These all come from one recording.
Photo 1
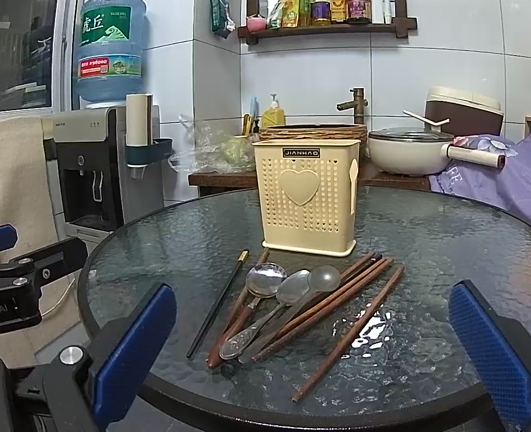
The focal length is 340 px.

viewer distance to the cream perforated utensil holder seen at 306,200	46 centimetres
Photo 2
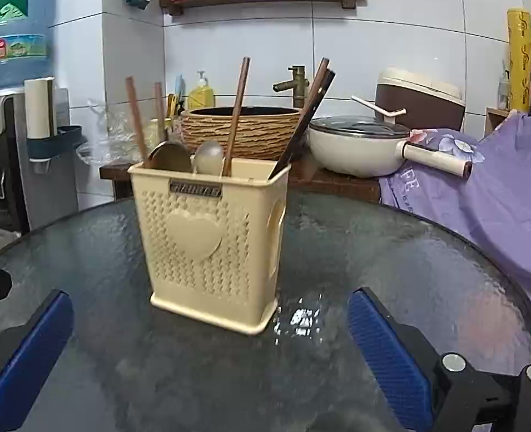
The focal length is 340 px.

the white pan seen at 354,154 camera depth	80 centimetres
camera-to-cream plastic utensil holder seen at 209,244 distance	30 centimetres
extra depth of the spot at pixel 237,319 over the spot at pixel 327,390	7 centimetres
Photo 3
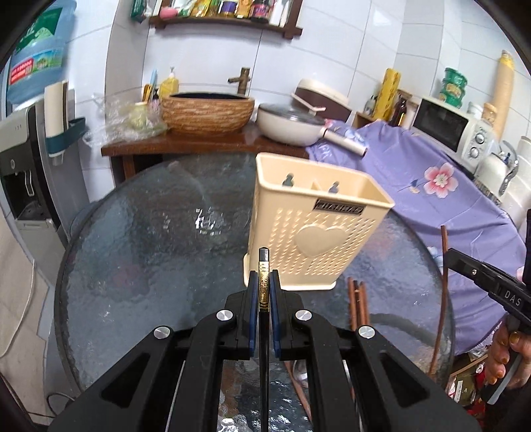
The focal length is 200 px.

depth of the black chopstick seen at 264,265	13 centimetres
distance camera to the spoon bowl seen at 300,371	18 centimetres
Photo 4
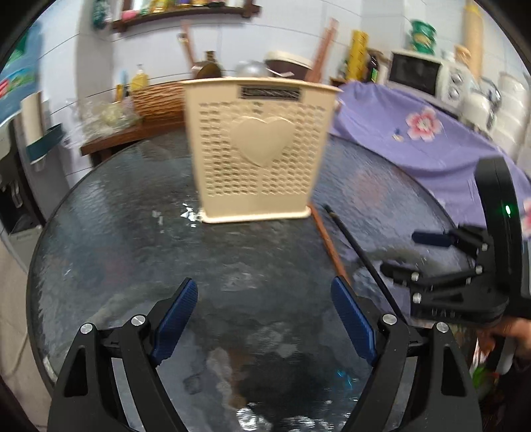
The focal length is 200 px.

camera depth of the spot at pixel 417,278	13 centimetres
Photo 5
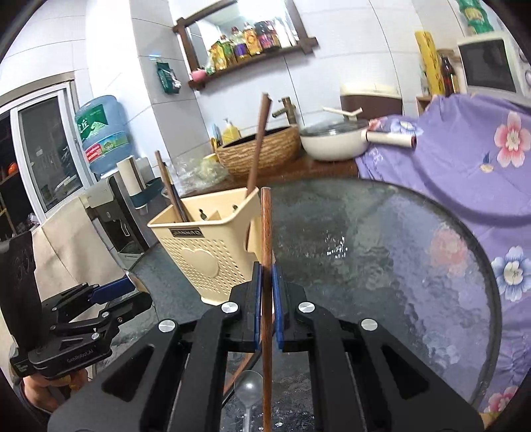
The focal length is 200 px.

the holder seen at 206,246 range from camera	21 centimetres
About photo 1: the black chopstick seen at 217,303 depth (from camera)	36 centimetres
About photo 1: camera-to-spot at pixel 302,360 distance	27 centimetres
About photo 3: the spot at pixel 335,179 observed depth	23 centimetres
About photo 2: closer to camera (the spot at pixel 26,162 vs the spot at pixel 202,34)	The spot at pixel 26,162
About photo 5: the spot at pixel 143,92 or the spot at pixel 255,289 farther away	The spot at pixel 143,92
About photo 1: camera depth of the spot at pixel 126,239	57 centimetres
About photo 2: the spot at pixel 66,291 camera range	37 centimetres
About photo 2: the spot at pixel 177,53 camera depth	122 centimetres
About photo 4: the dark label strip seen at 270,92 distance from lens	14 centimetres
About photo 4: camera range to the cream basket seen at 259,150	18 centimetres
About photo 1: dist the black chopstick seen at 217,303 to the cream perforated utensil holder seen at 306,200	19 centimetres
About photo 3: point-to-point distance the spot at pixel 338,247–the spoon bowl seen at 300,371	15 centimetres
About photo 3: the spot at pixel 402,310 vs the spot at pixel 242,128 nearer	The spot at pixel 402,310
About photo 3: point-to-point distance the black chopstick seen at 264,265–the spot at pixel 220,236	21 centimetres
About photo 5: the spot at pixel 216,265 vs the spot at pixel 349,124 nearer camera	The spot at pixel 216,265
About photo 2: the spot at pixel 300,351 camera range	31 centimetres
